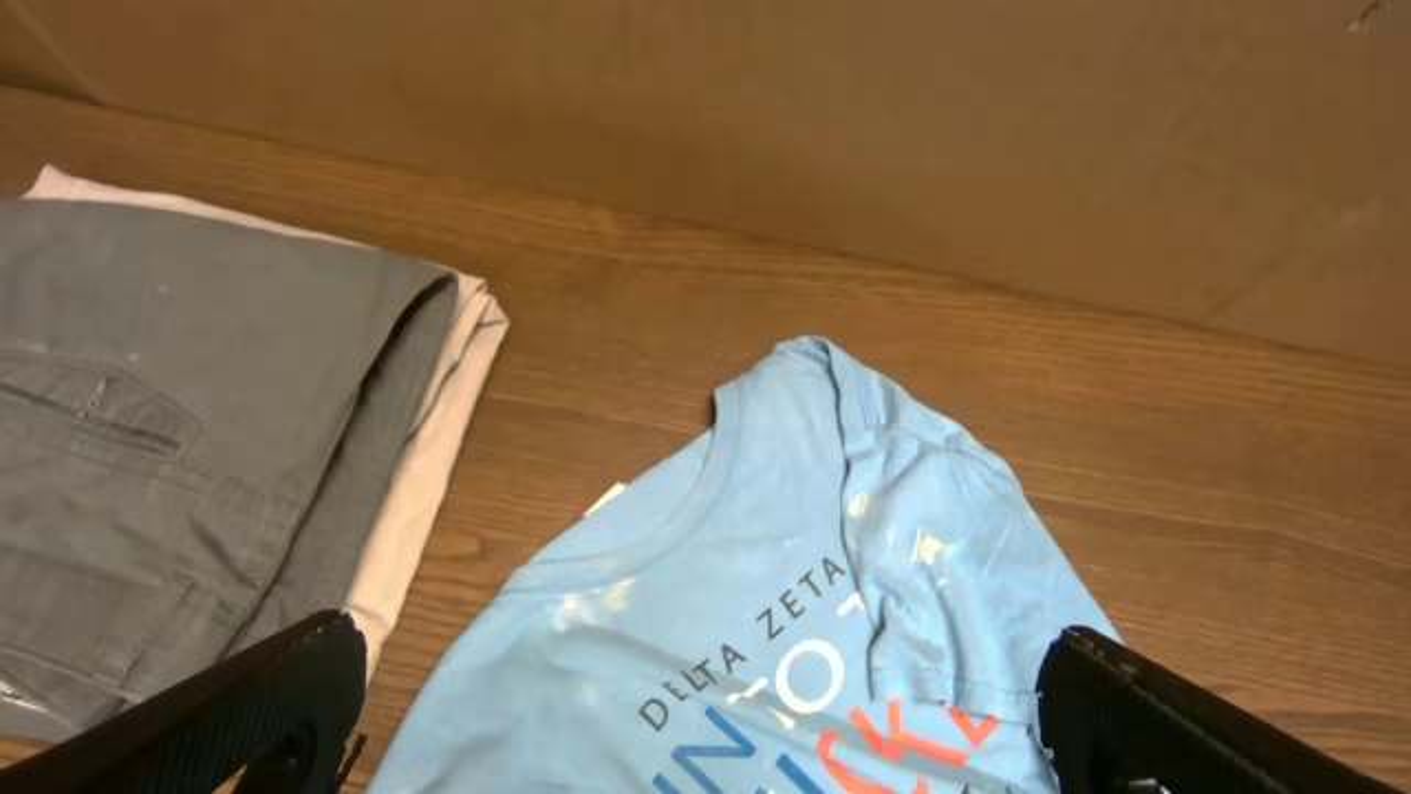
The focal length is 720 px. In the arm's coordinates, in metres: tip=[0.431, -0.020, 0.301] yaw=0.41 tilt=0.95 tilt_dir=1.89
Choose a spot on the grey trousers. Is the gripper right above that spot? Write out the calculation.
Grey trousers: pixel (217, 345)
Going straight down, the gripper lands at: (628, 745)
Offset right in the image ≈ -0.222 m
Offset up in the image ≈ 0.177 m
Image right, in the arm's axes = (cos(yaw), sin(yaw)) = (cos(0.41), sin(0.41)) = (0.917, 0.399)
Image up, in the arm's axes = (-sin(yaw), cos(yaw)) = (-0.399, 0.917)
Move = offset right · image right + offset up · image up = -0.222 · (0.917, 0.399) + 0.177 · (-0.399, 0.917) = (-0.274, 0.074) m
Goal = tip + move = (0.431, -0.020) + (-0.274, 0.074) = (0.157, 0.054) m
Distance to move = √((-0.274)² + 0.074²) = 0.284 m
Lined up (within 0.02 m)? 0.284 ≥ 0.02, so no
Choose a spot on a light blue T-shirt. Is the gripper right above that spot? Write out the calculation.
Light blue T-shirt: pixel (781, 627)
Going straight down, the gripper lands at: (628, 745)
Offset right in the image ≈ 0.082 m
Offset up in the image ≈ 0.060 m
Image right, in the arm's axes = (cos(yaw), sin(yaw)) = (cos(0.41), sin(0.41)) = (0.917, 0.399)
Image up, in the arm's axes = (-sin(yaw), cos(yaw)) = (-0.399, 0.917)
Move = offset right · image right + offset up · image up = 0.082 · (0.917, 0.399) + 0.060 · (-0.399, 0.917) = (0.051, 0.088) m
Goal = tip + move = (0.431, -0.020) + (0.051, 0.088) = (0.482, 0.068) m
Distance to move = √(0.051² + 0.088²) = 0.102 m
Lined up (within 0.02 m)? 0.102 ≥ 0.02, so no
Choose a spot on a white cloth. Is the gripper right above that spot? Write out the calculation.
White cloth: pixel (400, 537)
Going straight down, the gripper lands at: (628, 745)
Offset right in the image ≈ -0.130 m
Offset up in the image ≈ 0.100 m
Image right, in the arm's axes = (cos(yaw), sin(yaw)) = (cos(0.41), sin(0.41)) = (0.917, 0.399)
Image up, in the arm's axes = (-sin(yaw), cos(yaw)) = (-0.399, 0.917)
Move = offset right · image right + offset up · image up = -0.130 · (0.917, 0.399) + 0.100 · (-0.399, 0.917) = (-0.159, 0.040) m
Goal = tip + move = (0.431, -0.020) + (-0.159, 0.040) = (0.272, 0.020) m
Distance to move = √((-0.159)² + 0.040²) = 0.164 m
Lined up (within 0.02 m)? 0.164 ≥ 0.02, so no
